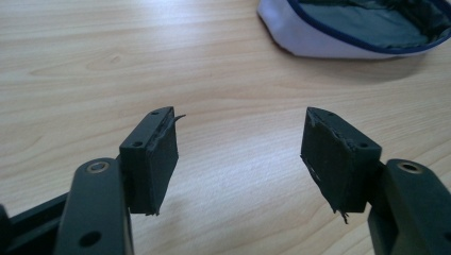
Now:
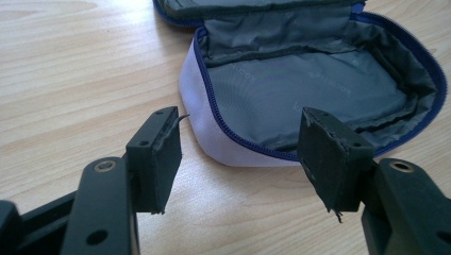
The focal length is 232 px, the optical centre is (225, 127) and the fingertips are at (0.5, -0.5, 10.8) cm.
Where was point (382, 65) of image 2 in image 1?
[408, 18]
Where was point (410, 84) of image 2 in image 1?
[431, 29]
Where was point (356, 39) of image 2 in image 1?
[388, 1]
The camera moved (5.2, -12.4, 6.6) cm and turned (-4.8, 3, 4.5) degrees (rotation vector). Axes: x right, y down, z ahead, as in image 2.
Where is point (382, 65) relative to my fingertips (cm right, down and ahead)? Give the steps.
Match in image 1: (408, 18)
Lens distortion: small
Corrected for the turn = (408, 18) rotated by (4.8, -3, -4.5) degrees = (387, -16)
Disparity in y = -16 − 65 = -81 px
Pixels from centre = -16 − 127 = -143 px
Depth = (focal length × move down − pixels from centre × move ahead) ÷ disparity = (232 × (-12.4) − (-143) × 6.6) ÷ (-81) = (-2876.8 − (-943.8)) ÷ (-81) = -1933 ÷ (-81) = 23.9 cm
Right of the camera ≈ 16.3 cm
Down from the camera ≈ -6.5 cm
From the fingertips = (right, down, depth) − fingertips = (16.3, -6.5, 23.9) − (0.5, -0.5, 10.8) = (15.8, -6.0, 13.1) cm
Would the fingertips close on that exact spot? no
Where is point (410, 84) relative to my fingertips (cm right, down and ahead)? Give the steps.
Match in image 1: (431, 29)
Lens distortion: small
Corrected for the turn = (431, 29) rotated by (4.8, -3, -4.5) degrees = (409, -6)
Disparity in y = -6 − 84 = -90 px
Pixels from centre = -6 − 127 = -133 px
Depth = (focal length × move down − pixels from centre × move ahead) ÷ disparity = (232 × (-12.4) − (-133) × 6.6) ÷ (-90) = (-2876.8 − (-877.8)) ÷ (-90) = -1999 ÷ (-90) = 22.2 cm
Right of the camera ≈ 17.9 cm
Down from the camera ≈ -4.2 cm
From the fingertips = (right, down, depth) − fingertips = (17.9, -4.2, 22.2) − (0.5, -0.5, 10.8) = (17.4, -3.7, 11.4) cm
Would the fingertips close on that exact spot? no
